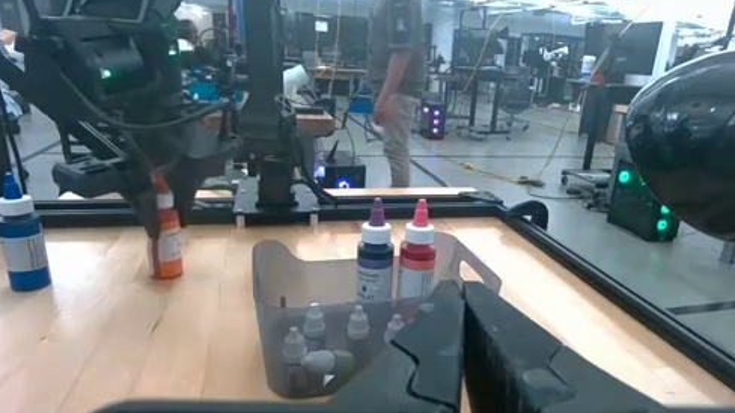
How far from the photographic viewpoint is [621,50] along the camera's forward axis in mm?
3709

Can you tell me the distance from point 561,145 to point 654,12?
1299mm

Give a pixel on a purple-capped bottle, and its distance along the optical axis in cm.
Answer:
(377, 260), 47.1 cm

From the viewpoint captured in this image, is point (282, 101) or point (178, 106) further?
point (282, 101)

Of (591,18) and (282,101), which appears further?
(591,18)

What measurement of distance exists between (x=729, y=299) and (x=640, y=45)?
2.198m

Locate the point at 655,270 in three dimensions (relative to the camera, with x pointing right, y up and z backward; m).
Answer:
(1.598, -0.354, -2.541)

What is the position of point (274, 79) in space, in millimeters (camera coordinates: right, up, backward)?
(-125, 173, -689)

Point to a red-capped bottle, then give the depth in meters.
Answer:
(417, 253), 0.469 meters

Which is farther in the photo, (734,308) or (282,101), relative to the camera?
(734,308)

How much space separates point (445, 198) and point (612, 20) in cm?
400.1

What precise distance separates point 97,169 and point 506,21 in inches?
179.21

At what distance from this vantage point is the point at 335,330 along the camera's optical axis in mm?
379

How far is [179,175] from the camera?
20.96 inches

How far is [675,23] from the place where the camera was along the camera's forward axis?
12.106 feet

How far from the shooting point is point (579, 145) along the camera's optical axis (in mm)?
4330

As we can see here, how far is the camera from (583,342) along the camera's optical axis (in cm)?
46.0

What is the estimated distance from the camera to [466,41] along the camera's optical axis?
4.557 m

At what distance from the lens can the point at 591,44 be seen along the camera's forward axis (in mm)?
4033
